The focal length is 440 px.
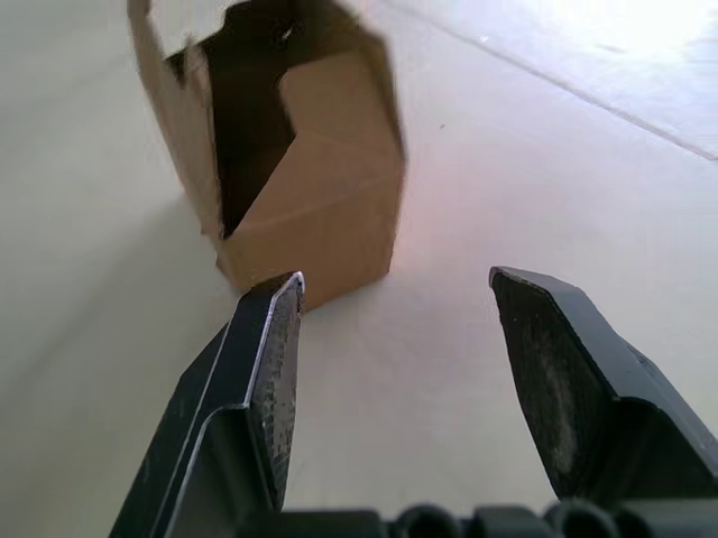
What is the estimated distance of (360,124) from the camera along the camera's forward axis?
139mm

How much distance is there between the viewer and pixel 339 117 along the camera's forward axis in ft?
0.45

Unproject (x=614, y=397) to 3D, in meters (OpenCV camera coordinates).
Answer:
(0.035, 0.018, 0.059)

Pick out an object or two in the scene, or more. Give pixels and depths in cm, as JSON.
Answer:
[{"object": "box", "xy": [320, 191], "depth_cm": 13.7}]

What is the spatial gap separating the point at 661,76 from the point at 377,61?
0.734 ft

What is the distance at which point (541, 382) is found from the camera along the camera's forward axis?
7.7 cm

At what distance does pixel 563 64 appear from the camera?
282 millimetres

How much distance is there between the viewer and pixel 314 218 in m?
0.14

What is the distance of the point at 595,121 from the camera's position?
24.8 cm

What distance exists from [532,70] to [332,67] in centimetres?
19.9

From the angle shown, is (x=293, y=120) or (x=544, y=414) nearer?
(x=544, y=414)

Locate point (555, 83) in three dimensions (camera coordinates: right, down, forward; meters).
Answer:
(0.123, -0.114, 0.272)

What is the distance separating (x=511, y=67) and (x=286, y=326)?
0.891 feet

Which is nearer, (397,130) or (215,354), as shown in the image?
(215,354)

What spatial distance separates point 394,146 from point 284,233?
4.5 centimetres

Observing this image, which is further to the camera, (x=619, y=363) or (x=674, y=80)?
(x=674, y=80)

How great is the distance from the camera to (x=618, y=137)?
9.41 inches

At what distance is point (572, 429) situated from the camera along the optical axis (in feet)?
0.22
